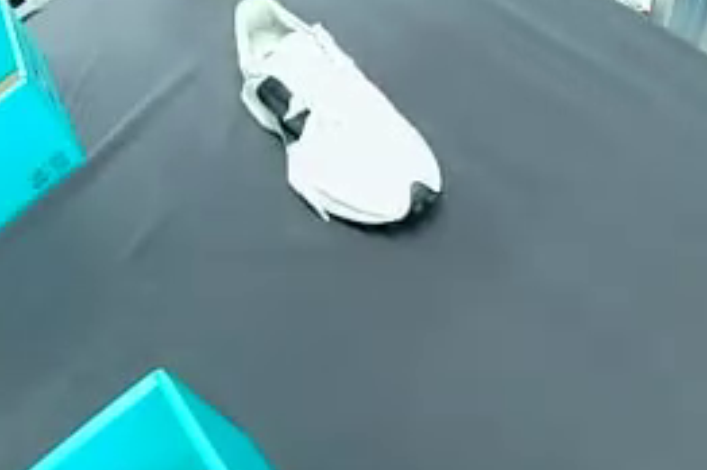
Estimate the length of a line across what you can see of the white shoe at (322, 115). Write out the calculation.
Physical size ≈ 9.4 cm
Opposite edges: (286, 149), (364, 78)
Apparent size = √((364 − 286)² + (149 − 78)²) = 105 px
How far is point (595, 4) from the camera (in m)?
0.639
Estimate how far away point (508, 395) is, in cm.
41.2
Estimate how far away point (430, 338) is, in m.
0.439
